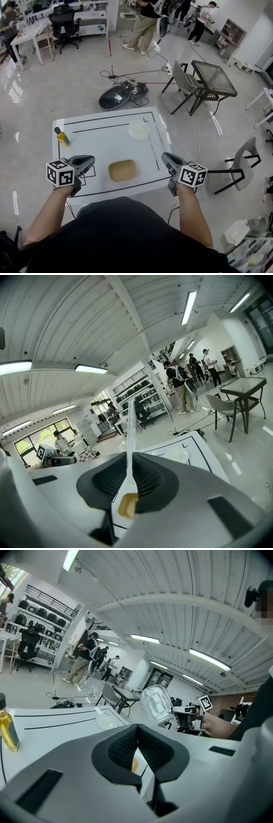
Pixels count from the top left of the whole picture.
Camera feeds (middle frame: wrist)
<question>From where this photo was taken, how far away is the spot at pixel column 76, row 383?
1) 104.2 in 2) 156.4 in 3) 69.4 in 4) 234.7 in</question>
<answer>1</answer>
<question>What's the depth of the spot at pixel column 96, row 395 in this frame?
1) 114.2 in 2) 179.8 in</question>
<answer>2</answer>
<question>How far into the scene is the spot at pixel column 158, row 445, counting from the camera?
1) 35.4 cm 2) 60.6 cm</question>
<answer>2</answer>
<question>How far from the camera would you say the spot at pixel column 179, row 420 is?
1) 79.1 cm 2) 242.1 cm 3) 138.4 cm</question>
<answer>2</answer>
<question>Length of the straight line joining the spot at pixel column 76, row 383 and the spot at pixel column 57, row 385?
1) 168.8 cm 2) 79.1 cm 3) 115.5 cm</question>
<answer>2</answer>
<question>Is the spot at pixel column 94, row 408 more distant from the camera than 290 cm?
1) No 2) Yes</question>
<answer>2</answer>
